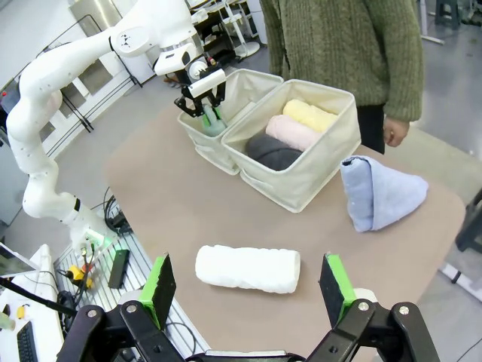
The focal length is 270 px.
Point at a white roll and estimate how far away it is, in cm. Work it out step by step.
Location: (248, 267)
Opposite edges: (246, 288), (248, 247)
Apparent span = √((248 - 246)² + (288 - 247)²) = 41 px
Actual span ≈ 8.2 cm
Depth = focal length · actual span / apparent span = 270 · 8.2 / 41 = 54.0 cm
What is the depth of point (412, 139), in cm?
159.0
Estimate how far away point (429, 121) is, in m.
1.639
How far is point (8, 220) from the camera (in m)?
3.174
